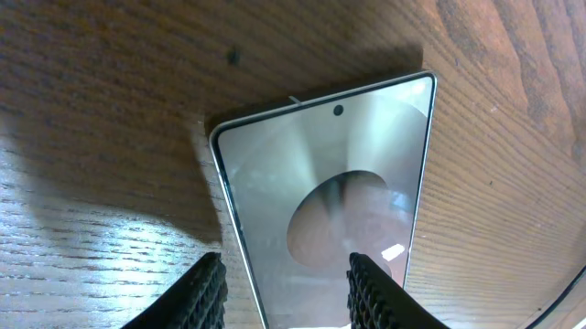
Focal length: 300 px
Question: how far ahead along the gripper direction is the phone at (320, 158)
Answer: 17 millimeters.

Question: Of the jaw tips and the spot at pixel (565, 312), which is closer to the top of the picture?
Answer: The jaw tips.

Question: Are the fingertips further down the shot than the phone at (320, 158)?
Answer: Yes.

